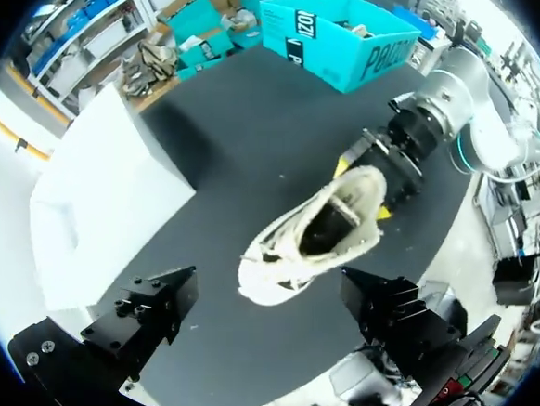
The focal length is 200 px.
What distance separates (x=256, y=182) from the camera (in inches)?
12.62

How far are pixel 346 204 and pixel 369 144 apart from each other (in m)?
0.100

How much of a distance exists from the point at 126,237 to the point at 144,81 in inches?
62.21

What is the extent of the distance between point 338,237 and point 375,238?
0.049m

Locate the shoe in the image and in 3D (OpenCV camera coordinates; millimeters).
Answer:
(323, 229), at (65, 33, 233)

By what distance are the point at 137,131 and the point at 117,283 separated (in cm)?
29.6

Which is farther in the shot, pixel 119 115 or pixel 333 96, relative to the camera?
pixel 333 96

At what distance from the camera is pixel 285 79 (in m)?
0.384

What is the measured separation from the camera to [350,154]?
0.276 m

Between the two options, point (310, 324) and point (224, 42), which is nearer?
point (310, 324)

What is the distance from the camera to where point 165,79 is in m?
1.224

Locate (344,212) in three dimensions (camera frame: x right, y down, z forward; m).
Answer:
(0.090, 0.011, 0.224)

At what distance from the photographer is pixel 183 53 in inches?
34.81

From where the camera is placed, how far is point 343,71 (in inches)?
12.36

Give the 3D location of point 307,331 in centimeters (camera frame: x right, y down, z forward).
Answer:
(5.9, 20.0, 25.6)

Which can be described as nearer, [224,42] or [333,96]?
[333,96]

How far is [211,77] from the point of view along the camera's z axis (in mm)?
399

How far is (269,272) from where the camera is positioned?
8.72 inches
